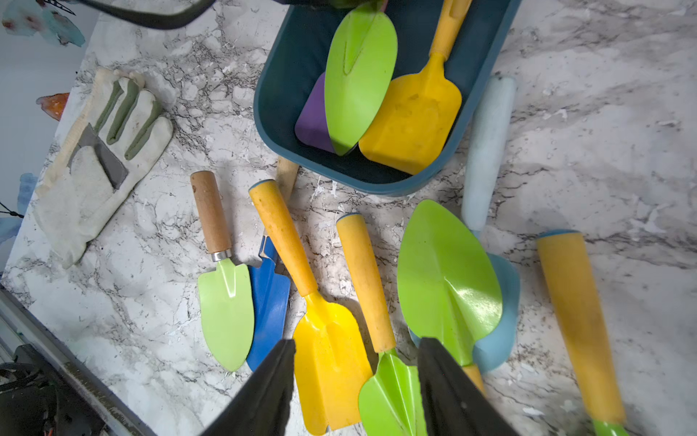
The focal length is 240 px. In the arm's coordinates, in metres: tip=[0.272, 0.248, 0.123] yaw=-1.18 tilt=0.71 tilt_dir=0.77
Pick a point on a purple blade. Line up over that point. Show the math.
Purple blade: at (314, 121)
Going straight down, the gripper lands at: (389, 313)
Gap right in the picture ≈ -0.068 m
Gap up in the picture ≈ 0.159 m
Picture right, in the arm's axes = (cos(yaw), sin(yaw)) = (cos(-1.18), sin(-1.18)) = (0.381, -0.925)
Picture up, in the arm's axes = (-sin(yaw), cos(yaw)) = (0.925, 0.381)
Move = gap right × picture right + gap up × picture up = -0.068 × (0.381, -0.925) + 0.159 × (0.925, 0.381) = (0.121, 0.123) m
New position = tip + move = (0.272, 0.248) + (0.121, 0.123) = (0.393, 0.371) m
Length of the move = √(0.121² + 0.123²) = 0.173 m
Lined up before moving (within 0.02 m)? 0.173 ≥ 0.02, so no
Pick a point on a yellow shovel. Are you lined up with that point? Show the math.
Yellow shovel: at (410, 113)
Going straight down, the gripper lands at: (389, 313)
Gap right in the picture ≈ 0.021 m
Gap up in the picture ≈ 0.156 m
Picture right, in the arm's axes = (cos(yaw), sin(yaw)) = (cos(-1.18), sin(-1.18)) = (0.381, -0.925)
Picture up, in the arm's axes = (-sin(yaw), cos(yaw)) = (0.925, 0.381)
Move = gap right × picture right + gap up × picture up = 0.021 × (0.381, -0.925) + 0.156 × (0.925, 0.381) = (0.152, 0.040) m
New position = tip + move = (0.272, 0.248) + (0.152, 0.040) = (0.424, 0.288) m
Length of the move = √(0.152² + 0.040²) = 0.157 m
Lined up (within 0.02 m)? 0.157 ≥ 0.02, so no
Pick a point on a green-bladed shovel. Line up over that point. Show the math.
Green-bladed shovel: at (358, 76)
Going straight down, the gripper lands at: (389, 313)
Gap right in the picture ≈ -0.014 m
Gap up in the picture ≈ 0.163 m
Picture right, in the arm's axes = (cos(yaw), sin(yaw)) = (cos(-1.18), sin(-1.18)) = (0.381, -0.925)
Picture up, in the arm's axes = (-sin(yaw), cos(yaw)) = (0.925, 0.381)
Move = gap right × picture right + gap up × picture up = -0.014 × (0.381, -0.925) + 0.163 × (0.925, 0.381) = (0.145, 0.075) m
New position = tip + move = (0.272, 0.248) + (0.145, 0.075) = (0.417, 0.323) m
Length of the move = √(0.145² + 0.075²) = 0.163 m
Lined up before moving (within 0.02 m)? 0.163 ≥ 0.02, so no
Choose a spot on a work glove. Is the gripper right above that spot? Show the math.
Work glove: at (97, 158)
Going straight down, the gripper lands at: (389, 313)
Gap right in the picture ≈ -0.396 m
Gap up in the picture ≈ 0.164 m
Picture right, in the arm's axes = (cos(yaw), sin(yaw)) = (cos(-1.18), sin(-1.18)) = (0.381, -0.925)
Picture up, in the arm's axes = (-sin(yaw), cos(yaw)) = (0.925, 0.381)
Move = gap right × picture right + gap up × picture up = -0.396 × (0.381, -0.925) + 0.164 × (0.925, 0.381) = (0.001, 0.429) m
New position = tip + move = (0.272, 0.248) + (0.001, 0.429) = (0.273, 0.677) m
Length of the move = √(0.001² + 0.429²) = 0.429 m
Lined up (within 0.02 m)? 0.429 ≥ 0.02, so no
